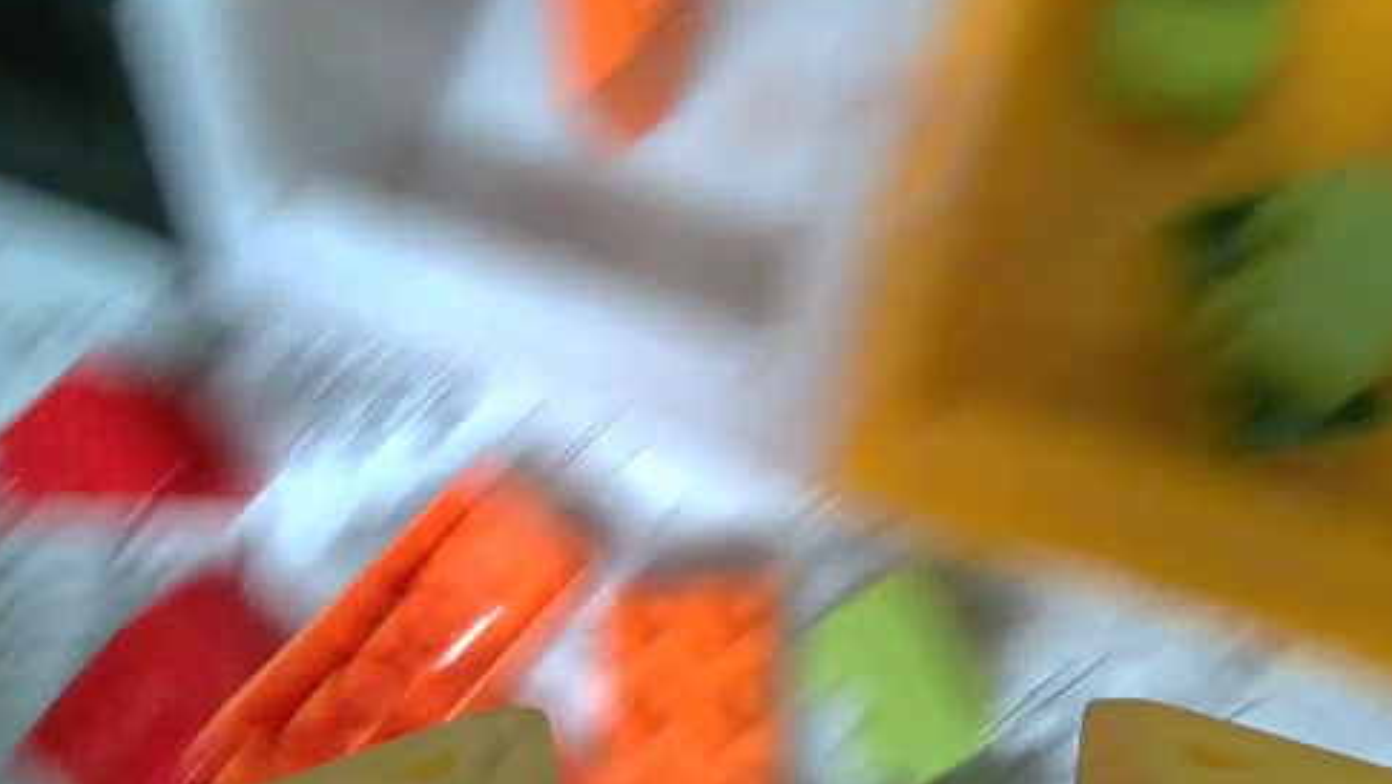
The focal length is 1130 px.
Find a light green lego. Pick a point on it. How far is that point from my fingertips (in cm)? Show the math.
Where the fingertips would meet: pixel (817, 756), depth: about 9.3 cm
Light green lego: pixel (894, 647), depth: about 18.6 cm
Forward = object depth - fingertip depth = 18.6 - 9.3 = 9.3 cm
Right of the fingertips: about 1.4 cm
Down from the fingertips: about 1.7 cm
Straight-line distance = sqrt(forward^2 + right^2 + down^2) = sqrt(9.3^2 + 1.4^2 + 1.7^2) = 9.6 cm
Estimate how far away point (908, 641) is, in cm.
18.6
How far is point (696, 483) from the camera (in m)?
0.23
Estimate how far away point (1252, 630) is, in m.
0.18
